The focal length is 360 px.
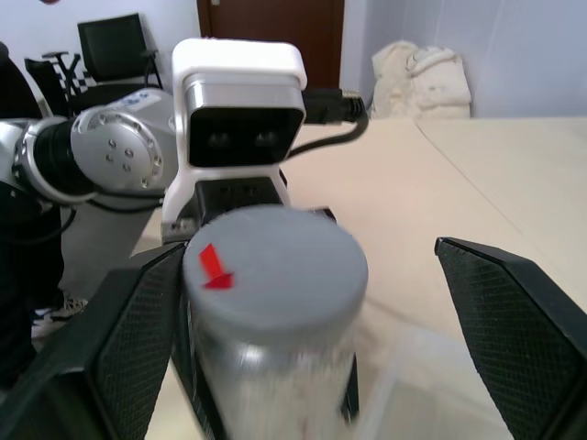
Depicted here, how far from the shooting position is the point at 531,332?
64 mm

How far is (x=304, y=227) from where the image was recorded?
0.104 meters

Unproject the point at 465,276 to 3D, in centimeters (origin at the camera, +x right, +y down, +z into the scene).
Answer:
(4.5, 1.5, 8.8)

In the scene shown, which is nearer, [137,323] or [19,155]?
[137,323]

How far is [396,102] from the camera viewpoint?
1.121 meters

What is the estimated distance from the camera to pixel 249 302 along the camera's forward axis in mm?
80

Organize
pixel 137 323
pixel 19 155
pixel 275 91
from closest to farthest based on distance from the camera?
pixel 137 323 → pixel 275 91 → pixel 19 155

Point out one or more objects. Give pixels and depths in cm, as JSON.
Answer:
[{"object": "lid", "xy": [276, 266], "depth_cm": 8.9}]

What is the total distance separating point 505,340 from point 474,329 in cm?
1.2

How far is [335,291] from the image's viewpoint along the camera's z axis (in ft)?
0.276

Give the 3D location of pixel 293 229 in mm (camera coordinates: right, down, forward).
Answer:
(3, 4, 103)

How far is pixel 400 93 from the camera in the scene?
1118 mm

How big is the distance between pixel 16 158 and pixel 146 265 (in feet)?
0.843

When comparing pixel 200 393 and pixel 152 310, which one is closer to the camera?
pixel 152 310

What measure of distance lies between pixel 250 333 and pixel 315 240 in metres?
0.033

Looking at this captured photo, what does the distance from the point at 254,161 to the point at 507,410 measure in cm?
11.7

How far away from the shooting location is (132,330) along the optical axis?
65 mm

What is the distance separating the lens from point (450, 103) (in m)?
1.005
